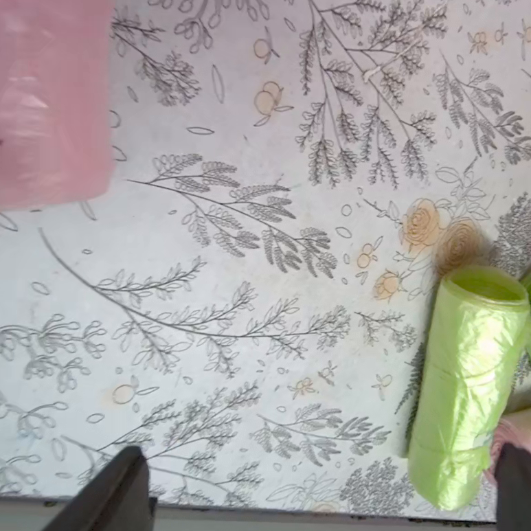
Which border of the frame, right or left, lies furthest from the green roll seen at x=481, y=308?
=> left
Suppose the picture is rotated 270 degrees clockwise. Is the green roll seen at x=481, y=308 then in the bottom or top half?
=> top
